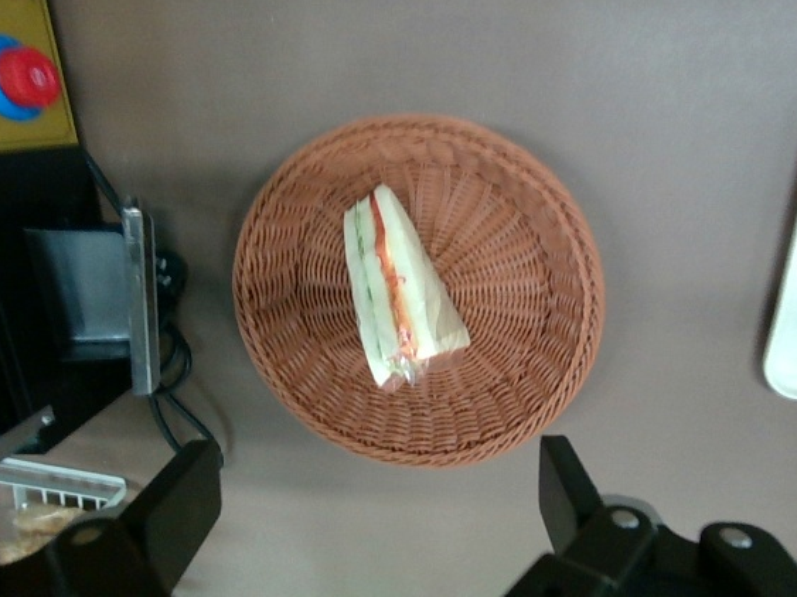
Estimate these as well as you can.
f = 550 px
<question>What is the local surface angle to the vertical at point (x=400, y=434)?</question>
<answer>32 degrees</answer>
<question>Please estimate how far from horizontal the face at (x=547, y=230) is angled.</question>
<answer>63 degrees</answer>
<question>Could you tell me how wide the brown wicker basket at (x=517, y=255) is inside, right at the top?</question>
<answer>272 mm</answer>
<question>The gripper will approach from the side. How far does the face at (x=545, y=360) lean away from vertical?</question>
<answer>28 degrees</answer>
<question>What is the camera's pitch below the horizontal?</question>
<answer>67 degrees</answer>
